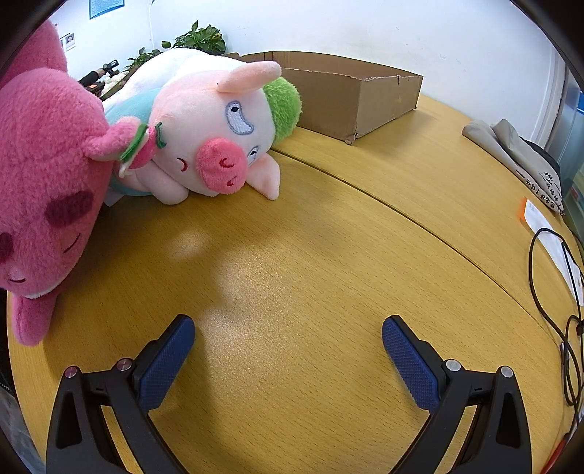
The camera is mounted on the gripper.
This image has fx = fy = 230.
1. Estimate how far from the lens the surface at (x=330, y=160) is.
21.1 cm.
2. Is the surface at (x=240, y=313) more distant from the camera than 9 cm? Return a boolean.
True
3. Roughly how far is the surface at (x=375, y=79) from the surface at (x=375, y=274) in the actual scene?
21.4 cm.
4. As seen in the photo, which lies farther from the camera: the surface at (x=457, y=175) or the surface at (x=375, y=274)?
The surface at (x=457, y=175).
